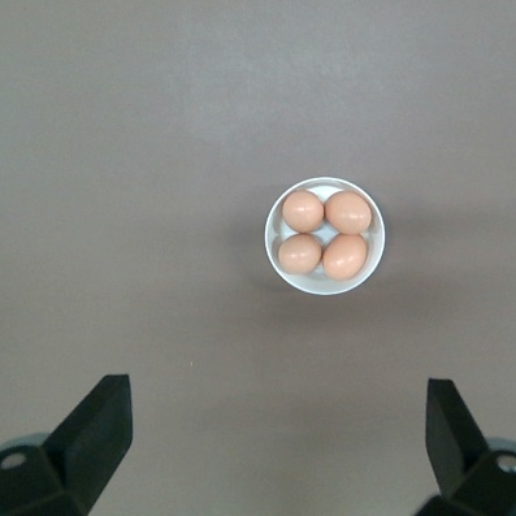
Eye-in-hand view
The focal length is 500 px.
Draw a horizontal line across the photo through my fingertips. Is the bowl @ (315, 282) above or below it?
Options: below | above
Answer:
above
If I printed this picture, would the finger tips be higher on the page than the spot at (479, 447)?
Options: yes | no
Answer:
yes
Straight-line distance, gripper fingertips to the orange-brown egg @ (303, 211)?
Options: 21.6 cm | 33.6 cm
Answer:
33.6 cm
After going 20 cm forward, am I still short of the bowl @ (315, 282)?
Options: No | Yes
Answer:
Yes
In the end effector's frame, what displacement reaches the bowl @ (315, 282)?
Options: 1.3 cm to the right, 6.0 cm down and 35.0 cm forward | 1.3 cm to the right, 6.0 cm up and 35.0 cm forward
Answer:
1.3 cm to the right, 6.0 cm down and 35.0 cm forward
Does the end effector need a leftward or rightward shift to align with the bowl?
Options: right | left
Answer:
right
